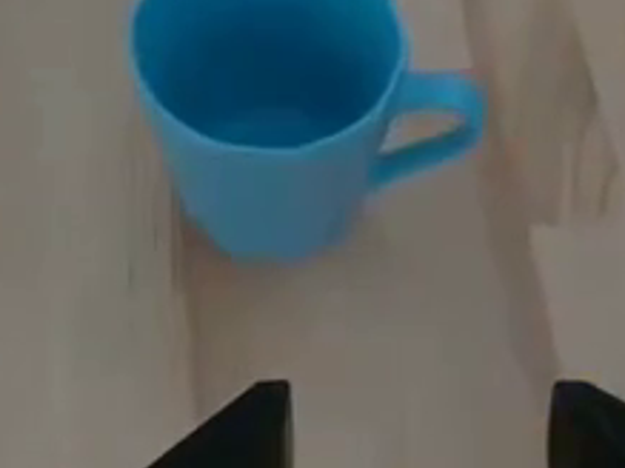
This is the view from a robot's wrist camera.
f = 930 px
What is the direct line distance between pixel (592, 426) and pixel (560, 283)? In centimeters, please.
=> 28.6
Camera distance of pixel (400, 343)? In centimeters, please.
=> 35.3
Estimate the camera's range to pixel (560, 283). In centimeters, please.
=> 36.6
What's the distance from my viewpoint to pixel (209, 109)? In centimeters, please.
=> 36.3
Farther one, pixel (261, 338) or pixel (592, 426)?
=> pixel (261, 338)
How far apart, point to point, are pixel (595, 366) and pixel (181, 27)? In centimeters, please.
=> 19.8
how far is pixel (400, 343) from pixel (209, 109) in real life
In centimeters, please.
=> 11.7
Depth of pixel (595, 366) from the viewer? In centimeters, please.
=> 35.1
